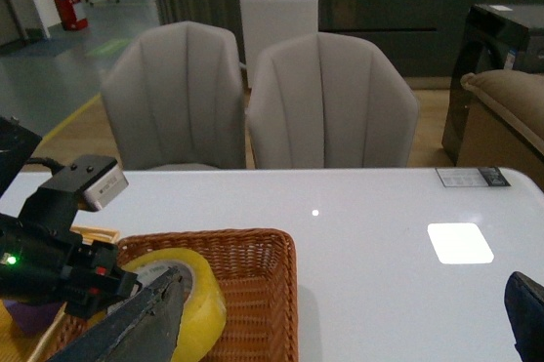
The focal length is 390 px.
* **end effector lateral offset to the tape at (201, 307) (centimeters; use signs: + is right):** -11.6
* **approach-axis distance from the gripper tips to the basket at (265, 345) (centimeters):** 22.3
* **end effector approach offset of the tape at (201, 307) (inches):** 7.7
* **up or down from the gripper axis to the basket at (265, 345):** down
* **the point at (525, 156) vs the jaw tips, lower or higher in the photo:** higher
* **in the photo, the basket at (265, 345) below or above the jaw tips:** below
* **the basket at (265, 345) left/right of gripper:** left
